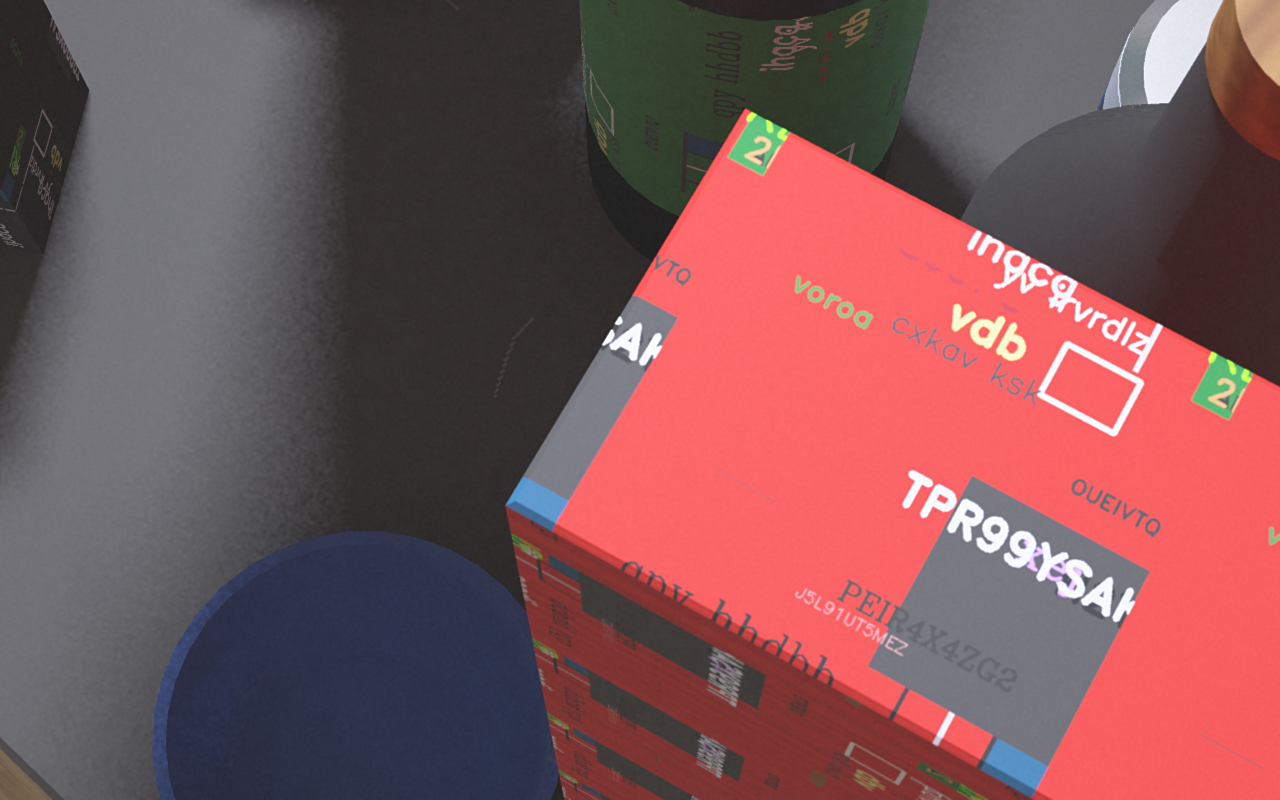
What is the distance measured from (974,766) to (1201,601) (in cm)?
3.0

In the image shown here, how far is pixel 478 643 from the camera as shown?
1.889ft

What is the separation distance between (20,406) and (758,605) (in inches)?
15.16

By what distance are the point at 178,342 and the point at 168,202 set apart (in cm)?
3.7

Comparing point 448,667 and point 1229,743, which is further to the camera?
point 448,667

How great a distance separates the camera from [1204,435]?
0.866 feet

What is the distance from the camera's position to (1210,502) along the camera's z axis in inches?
10.31

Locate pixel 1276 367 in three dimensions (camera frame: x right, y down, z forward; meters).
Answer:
(0.097, -0.005, 0.377)

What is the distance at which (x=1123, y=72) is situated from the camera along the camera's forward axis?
0.490 metres

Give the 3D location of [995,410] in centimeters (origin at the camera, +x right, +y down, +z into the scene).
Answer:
(3.8, 0.1, 26.5)

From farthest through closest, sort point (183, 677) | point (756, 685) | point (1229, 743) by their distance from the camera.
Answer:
point (183, 677)
point (756, 685)
point (1229, 743)

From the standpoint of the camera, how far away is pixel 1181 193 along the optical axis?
1.136 ft

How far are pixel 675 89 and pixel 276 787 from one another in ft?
0.622

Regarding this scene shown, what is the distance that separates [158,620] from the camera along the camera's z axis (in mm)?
591

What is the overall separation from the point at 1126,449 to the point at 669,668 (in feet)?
0.209

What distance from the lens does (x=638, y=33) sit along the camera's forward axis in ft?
1.638

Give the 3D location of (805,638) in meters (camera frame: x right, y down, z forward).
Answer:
(0.017, 0.025, 0.257)

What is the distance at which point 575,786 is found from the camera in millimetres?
445

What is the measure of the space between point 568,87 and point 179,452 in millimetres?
134

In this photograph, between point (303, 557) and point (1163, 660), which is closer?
point (1163, 660)

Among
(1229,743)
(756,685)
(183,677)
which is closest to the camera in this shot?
(1229,743)

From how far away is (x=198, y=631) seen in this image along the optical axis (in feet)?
1.823
